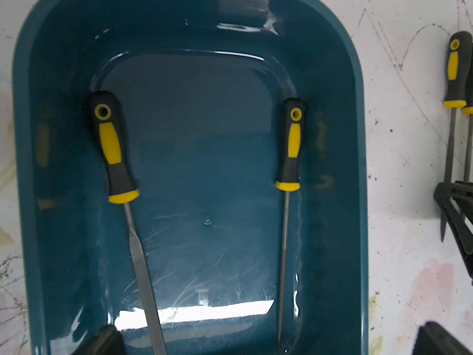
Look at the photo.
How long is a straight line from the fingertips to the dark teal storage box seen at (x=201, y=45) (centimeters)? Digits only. 16.9
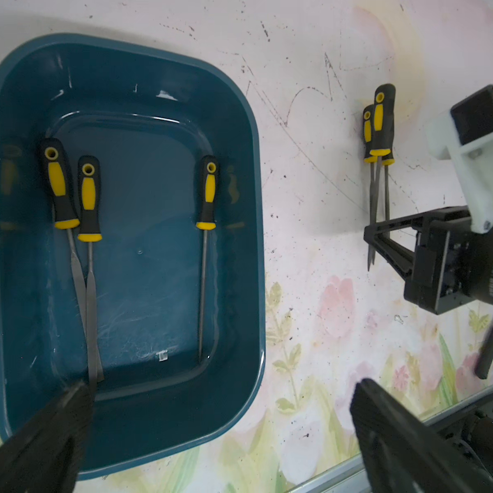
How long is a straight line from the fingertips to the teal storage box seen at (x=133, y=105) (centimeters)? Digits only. 21.3
